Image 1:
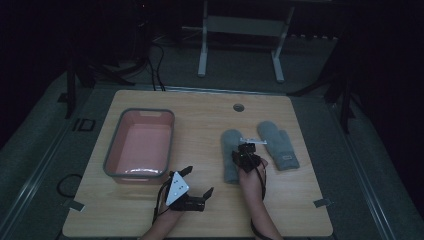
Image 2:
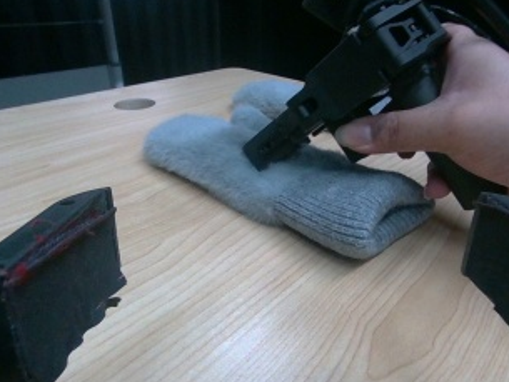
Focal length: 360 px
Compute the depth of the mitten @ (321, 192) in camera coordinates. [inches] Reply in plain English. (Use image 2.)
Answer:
The mitten @ (321, 192) has a depth from the camera of 8.2 inches.
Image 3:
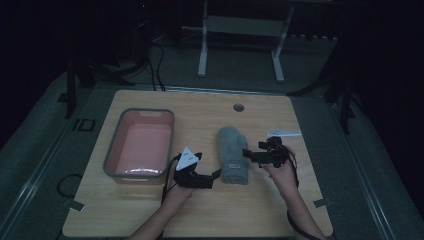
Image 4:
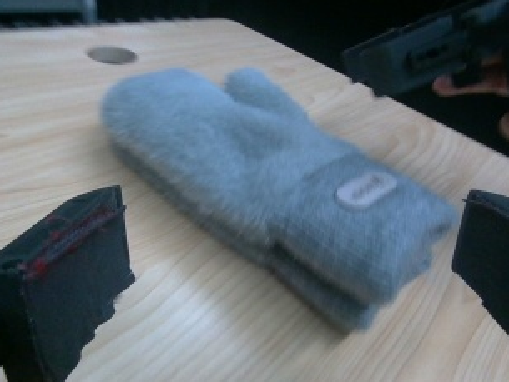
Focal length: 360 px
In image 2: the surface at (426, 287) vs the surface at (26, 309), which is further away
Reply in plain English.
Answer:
Ranking the surface at (426, 287) and the surface at (26, 309) by depth, the farther comes out as the surface at (426, 287).
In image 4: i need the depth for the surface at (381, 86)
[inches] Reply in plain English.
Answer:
The distance between the lens and the surface at (381, 86) is 6.7 inches.
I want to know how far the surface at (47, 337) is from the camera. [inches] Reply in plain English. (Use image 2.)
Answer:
The estimated depth of the surface at (47, 337) from the camera is 2.6 inches.
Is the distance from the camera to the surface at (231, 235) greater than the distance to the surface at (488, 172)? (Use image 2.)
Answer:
Yes.
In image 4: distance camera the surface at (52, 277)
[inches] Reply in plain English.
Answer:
The scene depth at the surface at (52, 277) is 2.6 inches.
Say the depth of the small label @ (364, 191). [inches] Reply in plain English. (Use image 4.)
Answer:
The camera is separated from the small label @ (364, 191) by 6.5 inches.
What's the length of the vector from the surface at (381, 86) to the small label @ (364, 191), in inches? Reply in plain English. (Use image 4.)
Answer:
As the crow flies, the surface at (381, 86) to the small label @ (364, 191) is 2.0 inches.
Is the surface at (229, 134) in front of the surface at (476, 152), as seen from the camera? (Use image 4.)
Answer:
Yes.
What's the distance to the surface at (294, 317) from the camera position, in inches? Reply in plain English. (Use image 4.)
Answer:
The surface at (294, 317) is at a depth of 7.2 inches.
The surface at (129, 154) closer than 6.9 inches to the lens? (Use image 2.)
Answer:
No.
